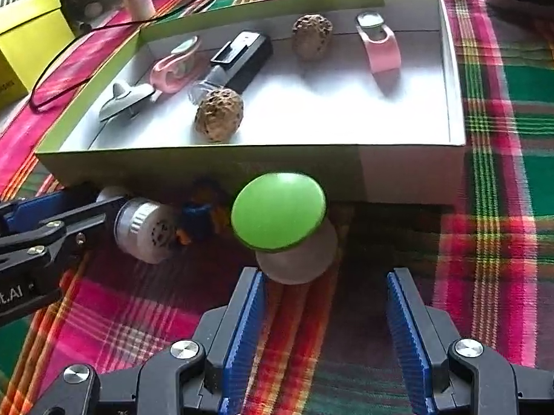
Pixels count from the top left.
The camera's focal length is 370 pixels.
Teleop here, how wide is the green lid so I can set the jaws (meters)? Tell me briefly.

roughly 0.033 metres

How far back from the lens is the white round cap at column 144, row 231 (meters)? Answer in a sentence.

It's roughly 0.142 metres from the lens.

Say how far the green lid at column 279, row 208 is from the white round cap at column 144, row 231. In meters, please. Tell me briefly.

About 0.063 metres, straight-line.

